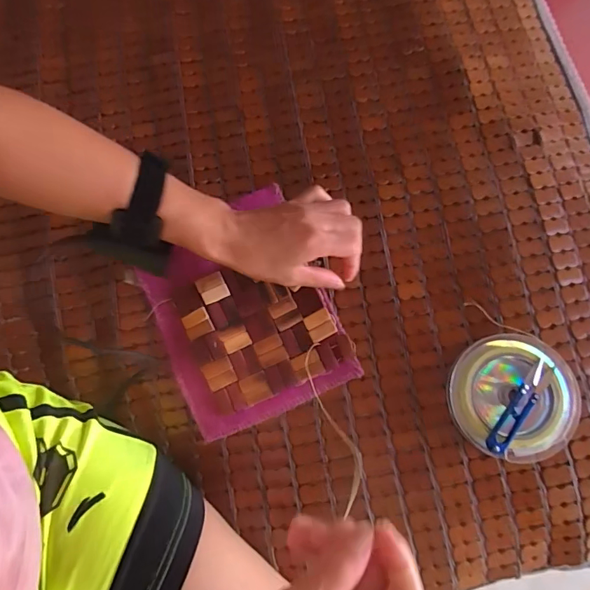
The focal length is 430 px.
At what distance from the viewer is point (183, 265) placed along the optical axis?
0.465 m

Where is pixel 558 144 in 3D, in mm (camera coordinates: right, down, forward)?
(296, -169, 486)

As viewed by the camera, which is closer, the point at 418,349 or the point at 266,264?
the point at 266,264

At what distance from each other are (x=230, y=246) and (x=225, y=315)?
0.382 feet

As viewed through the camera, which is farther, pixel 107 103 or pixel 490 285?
pixel 107 103

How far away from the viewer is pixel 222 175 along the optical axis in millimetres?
490

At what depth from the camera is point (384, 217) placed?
0.466 metres

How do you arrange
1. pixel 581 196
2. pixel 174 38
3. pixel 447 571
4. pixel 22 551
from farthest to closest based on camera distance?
pixel 174 38 > pixel 581 196 > pixel 447 571 > pixel 22 551

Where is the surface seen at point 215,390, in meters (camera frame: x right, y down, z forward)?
(-0.079, 0.095, 0.433)

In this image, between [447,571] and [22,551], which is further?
[447,571]

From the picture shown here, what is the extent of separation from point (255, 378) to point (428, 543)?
224 mm

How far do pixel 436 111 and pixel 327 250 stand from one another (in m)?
0.254

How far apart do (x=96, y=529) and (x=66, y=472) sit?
53mm

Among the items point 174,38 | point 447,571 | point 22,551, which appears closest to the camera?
point 22,551

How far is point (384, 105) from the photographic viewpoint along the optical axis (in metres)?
0.502

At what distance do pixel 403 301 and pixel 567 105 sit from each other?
1.015 ft

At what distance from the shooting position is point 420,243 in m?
0.462

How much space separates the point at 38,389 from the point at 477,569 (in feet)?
1.489

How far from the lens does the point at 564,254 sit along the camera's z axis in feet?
1.488

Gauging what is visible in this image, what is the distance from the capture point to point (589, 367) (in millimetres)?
426

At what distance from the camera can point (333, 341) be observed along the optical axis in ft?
1.444

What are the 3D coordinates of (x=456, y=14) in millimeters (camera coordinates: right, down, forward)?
(200, -345, 534)

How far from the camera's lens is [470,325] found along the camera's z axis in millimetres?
440
